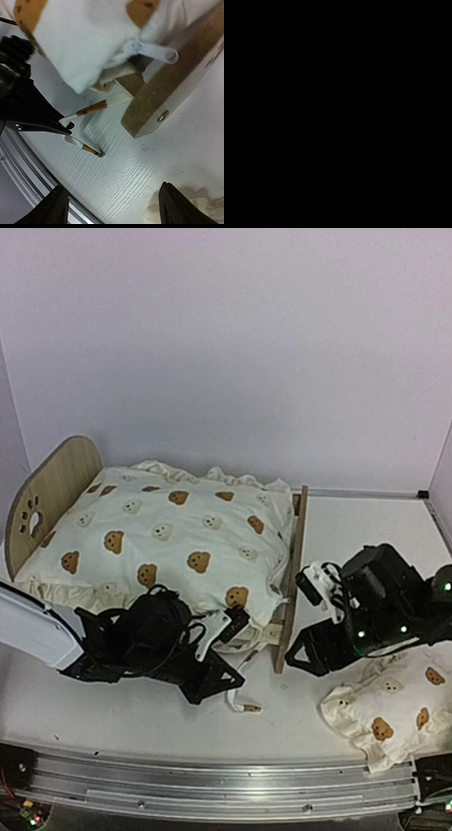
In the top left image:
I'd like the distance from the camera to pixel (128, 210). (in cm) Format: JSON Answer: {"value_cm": 21.0}
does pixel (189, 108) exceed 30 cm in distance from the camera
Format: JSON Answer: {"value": false}
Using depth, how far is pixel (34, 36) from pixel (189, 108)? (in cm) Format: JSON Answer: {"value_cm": 19.5}
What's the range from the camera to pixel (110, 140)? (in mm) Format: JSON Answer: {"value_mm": 232}
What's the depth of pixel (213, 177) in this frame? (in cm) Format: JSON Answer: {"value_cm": 17.5}
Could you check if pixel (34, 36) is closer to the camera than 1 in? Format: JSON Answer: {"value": false}
